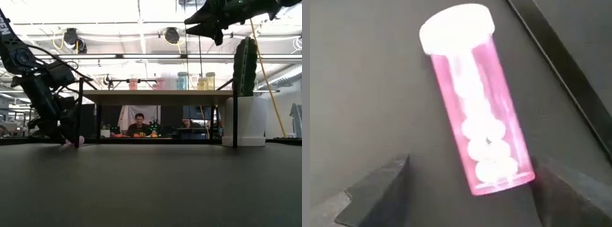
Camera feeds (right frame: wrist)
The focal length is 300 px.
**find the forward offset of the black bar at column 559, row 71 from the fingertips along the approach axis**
About 2.7 cm.

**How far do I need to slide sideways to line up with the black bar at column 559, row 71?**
3.9 cm to the right.

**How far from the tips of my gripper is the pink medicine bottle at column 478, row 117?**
About 2.2 cm.

